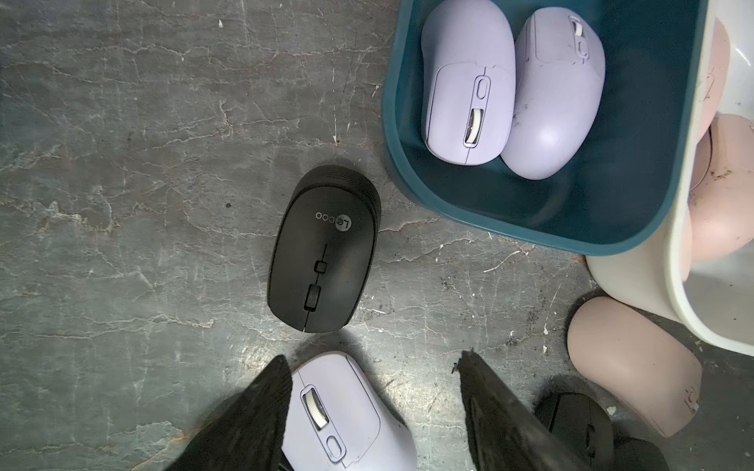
Operator: Ignoring left-right and up-down, how far ahead of the fingers along the gripper's axis is the black mouse at 323,254? A rough figure will do.
Robot: Roughly 7 centimetres
Operator: Does aligning the hand with the black mouse at 323,254 involve moving right? (Y/N)
Robot: N
Operator: Where's the teal bin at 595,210 relative to the claw, left or right?
Robot: Right
Operator: How far to go forward till I'm level with the teal bin? A rough figure will do.
Robot: Roughly 9 centimetres
